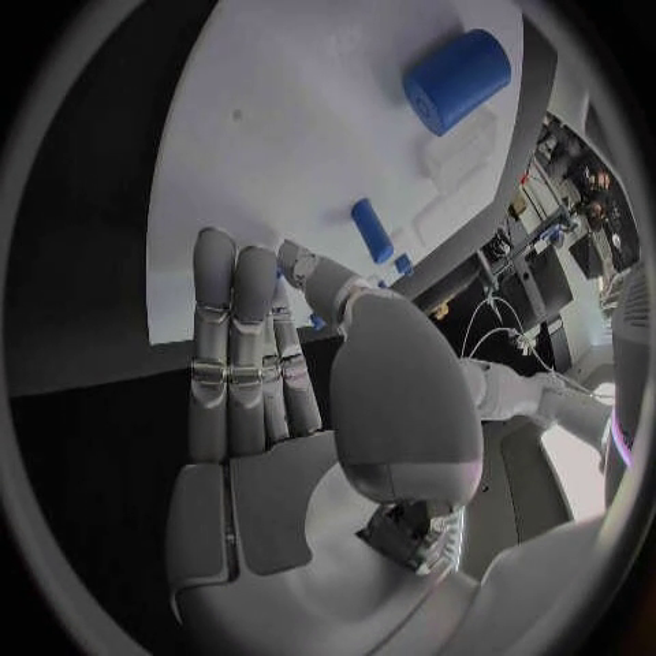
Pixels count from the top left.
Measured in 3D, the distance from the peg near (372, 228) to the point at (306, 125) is 2.7 inches.
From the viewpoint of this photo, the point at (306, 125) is 2.7 inches away.
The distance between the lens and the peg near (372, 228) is 4.6 inches.
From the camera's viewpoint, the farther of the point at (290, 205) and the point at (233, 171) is the point at (290, 205).
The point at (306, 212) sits 4.8 inches from the camera.
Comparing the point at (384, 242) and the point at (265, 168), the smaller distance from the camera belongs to the point at (265, 168).
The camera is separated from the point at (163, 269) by 3.7 inches.
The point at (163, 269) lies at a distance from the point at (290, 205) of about 3.7 inches.
